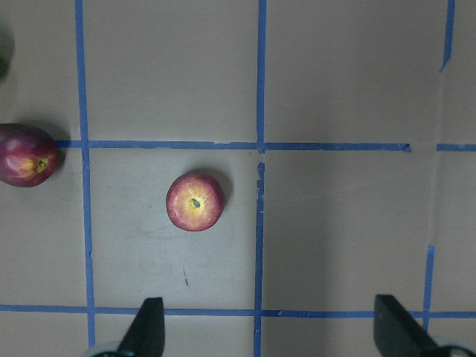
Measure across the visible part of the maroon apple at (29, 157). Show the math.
True size ≈ 7.7 cm
Edge pixels: (29, 126), (29, 187)
Apparent size = 187 - 126 = 61 px
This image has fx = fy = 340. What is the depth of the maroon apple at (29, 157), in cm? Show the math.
Depth = focal length * true size / apparent size = 340 * 7.7 / 61 = 42.9 cm
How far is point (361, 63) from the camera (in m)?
0.453
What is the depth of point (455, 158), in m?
0.467
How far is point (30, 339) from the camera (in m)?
0.506
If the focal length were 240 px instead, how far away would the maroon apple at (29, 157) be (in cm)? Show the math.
Depth = focal length * true size / apparent size = 240 * 7.7 / 61 = 30.3 cm
